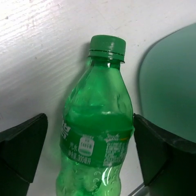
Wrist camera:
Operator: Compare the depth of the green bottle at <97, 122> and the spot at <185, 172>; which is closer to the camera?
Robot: The spot at <185, 172> is nearer.
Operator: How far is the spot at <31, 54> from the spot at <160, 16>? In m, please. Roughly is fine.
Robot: I'd say 0.14 m.
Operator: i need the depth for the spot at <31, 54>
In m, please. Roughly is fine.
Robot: 0.13 m, roughly.
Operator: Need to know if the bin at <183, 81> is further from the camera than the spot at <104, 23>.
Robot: No
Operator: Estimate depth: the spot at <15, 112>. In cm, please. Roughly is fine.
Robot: Depth: 14 cm.
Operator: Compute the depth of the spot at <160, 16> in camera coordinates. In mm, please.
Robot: Close to 178 mm.
